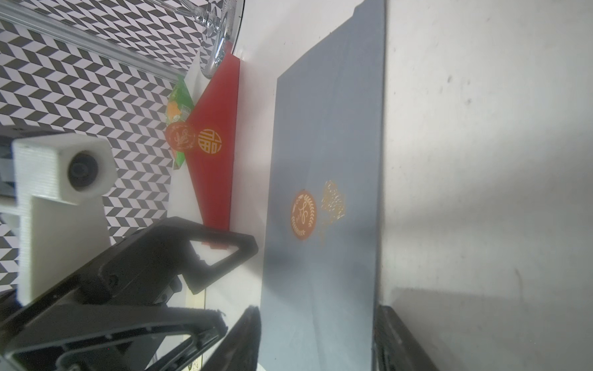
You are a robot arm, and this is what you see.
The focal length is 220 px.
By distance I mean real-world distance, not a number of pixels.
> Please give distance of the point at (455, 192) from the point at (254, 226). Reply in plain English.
A string stretched from the point at (455, 192) to the point at (254, 226) would measure 154 mm.
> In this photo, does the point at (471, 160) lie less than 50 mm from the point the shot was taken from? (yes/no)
No.
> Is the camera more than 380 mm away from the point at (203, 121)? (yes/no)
No.
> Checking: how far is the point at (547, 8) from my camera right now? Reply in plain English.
Judging by eye, the point at (547, 8) is 63 mm from the camera.
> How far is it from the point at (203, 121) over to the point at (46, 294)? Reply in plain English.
The straight-line distance between the point at (203, 121) and the point at (46, 294) is 175 mm.
